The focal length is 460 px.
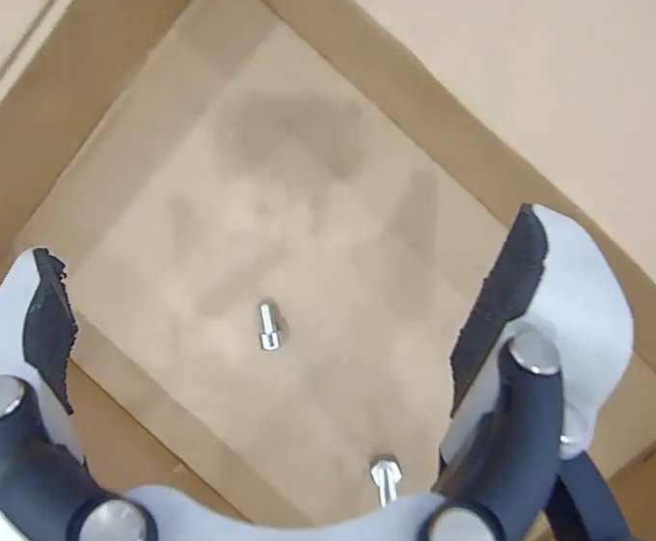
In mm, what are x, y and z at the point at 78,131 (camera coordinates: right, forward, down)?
(-119, 204, -64)

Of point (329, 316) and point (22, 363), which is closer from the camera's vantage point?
point (22, 363)

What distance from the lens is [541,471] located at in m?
0.07

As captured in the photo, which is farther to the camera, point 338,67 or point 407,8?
point 338,67

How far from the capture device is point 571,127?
15.1 centimetres

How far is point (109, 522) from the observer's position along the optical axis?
0.06 meters

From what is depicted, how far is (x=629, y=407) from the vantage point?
0.23 meters

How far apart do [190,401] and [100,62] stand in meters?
0.17

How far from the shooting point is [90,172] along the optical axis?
0.22 metres

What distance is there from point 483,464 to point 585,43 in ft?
0.50

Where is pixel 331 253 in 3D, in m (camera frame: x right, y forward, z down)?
(-0.001, 0.222, -0.008)

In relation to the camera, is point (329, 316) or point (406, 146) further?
point (329, 316)

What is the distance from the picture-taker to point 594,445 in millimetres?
237

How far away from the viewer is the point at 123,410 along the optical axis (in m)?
0.24

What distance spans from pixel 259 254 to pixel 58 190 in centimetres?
10.7

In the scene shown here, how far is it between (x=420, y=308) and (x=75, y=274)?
0.571 ft

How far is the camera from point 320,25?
0.559ft

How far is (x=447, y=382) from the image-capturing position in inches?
9.19

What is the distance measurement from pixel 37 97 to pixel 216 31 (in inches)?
3.27

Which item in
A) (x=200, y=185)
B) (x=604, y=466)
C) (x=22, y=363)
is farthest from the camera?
(x=604, y=466)

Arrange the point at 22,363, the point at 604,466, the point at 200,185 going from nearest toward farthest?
the point at 22,363, the point at 200,185, the point at 604,466

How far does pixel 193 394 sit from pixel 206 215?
3.69 inches

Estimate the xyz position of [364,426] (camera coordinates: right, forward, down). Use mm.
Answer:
(15, 241, 79)
